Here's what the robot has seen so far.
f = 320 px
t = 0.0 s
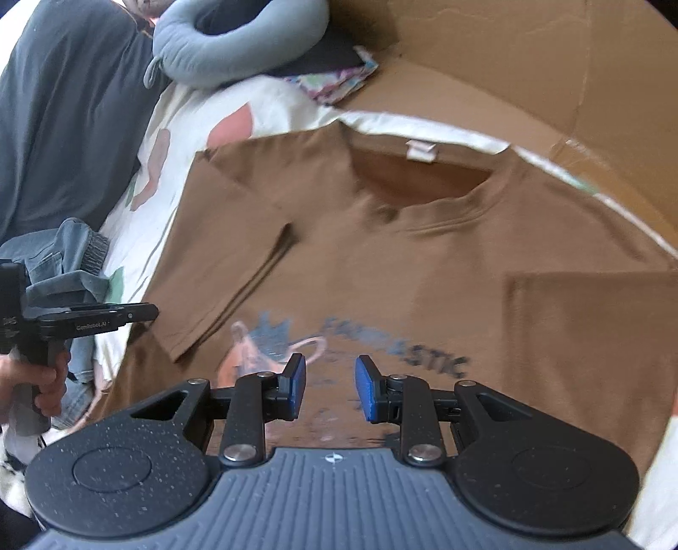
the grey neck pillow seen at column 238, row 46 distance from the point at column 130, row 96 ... 233 mm
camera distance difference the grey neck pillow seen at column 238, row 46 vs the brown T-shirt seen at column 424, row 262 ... 70 mm
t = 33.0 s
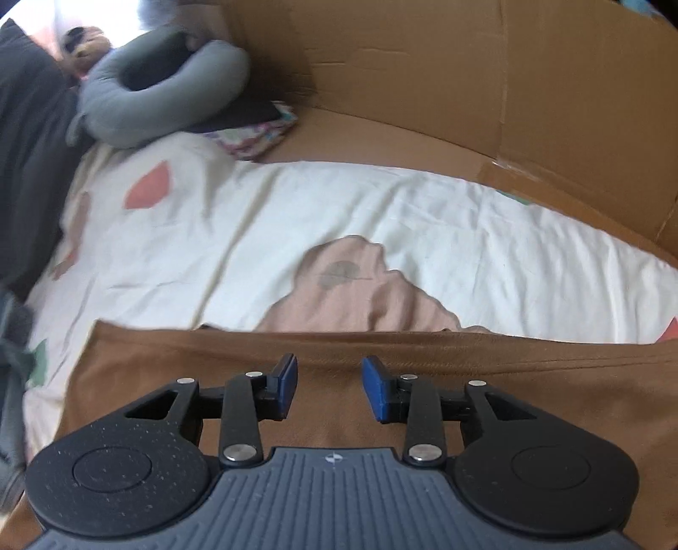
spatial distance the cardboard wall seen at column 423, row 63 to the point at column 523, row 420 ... 353 mm
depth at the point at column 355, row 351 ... 189 mm
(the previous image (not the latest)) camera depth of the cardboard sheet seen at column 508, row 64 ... 253 mm
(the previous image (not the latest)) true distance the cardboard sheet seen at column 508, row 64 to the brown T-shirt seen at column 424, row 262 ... 272 mm
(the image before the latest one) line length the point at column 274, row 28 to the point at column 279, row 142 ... 180 mm
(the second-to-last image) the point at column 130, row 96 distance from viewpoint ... 378 mm
